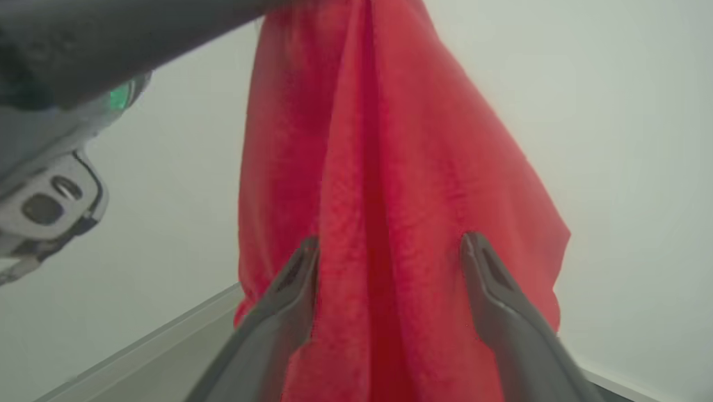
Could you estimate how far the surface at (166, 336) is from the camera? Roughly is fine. That's 0.77 m.
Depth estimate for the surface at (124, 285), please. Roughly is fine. About 0.68 m.
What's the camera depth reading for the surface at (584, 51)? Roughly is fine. The camera is 0.42 m from the surface at (584, 51).
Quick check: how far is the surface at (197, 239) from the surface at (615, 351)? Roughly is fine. Somewhere around 0.83 m.
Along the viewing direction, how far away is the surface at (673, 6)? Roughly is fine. Looks like 0.34 m.
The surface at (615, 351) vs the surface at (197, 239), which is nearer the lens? The nearer one is the surface at (615, 351).
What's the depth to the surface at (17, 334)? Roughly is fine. About 0.57 m from the camera.
